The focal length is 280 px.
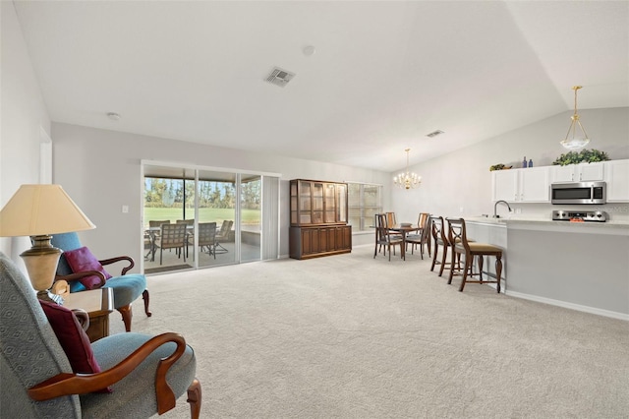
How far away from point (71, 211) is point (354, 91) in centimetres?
357

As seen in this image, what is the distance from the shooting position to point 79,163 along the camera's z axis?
4.10 metres

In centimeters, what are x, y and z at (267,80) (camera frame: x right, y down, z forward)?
(-59, -165, 351)

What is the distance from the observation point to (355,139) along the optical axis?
593 cm

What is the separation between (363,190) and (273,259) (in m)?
3.71

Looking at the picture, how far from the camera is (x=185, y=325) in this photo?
283 cm

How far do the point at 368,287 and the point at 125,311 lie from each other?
3.01 m

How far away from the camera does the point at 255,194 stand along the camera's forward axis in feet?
19.9

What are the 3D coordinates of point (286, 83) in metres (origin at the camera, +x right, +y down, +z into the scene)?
(-0.37, -1.65, 3.61)

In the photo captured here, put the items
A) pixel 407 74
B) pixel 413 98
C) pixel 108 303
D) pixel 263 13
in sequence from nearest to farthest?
pixel 108 303 → pixel 263 13 → pixel 407 74 → pixel 413 98

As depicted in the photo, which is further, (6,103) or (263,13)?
(263,13)

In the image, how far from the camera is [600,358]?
2225mm

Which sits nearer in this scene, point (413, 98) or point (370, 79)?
point (370, 79)

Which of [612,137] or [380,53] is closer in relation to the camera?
[380,53]

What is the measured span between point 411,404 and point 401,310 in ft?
5.25

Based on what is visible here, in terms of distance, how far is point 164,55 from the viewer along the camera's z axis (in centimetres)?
286

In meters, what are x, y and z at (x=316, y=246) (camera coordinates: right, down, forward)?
(0.06, 0.88, 6.59)

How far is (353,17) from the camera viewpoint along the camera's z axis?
2643 mm

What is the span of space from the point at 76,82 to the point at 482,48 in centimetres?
478

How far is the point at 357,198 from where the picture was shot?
8398 millimetres

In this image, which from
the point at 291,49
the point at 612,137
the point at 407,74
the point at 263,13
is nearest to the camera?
the point at 263,13

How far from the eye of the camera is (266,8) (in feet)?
7.97

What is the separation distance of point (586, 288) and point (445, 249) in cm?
170
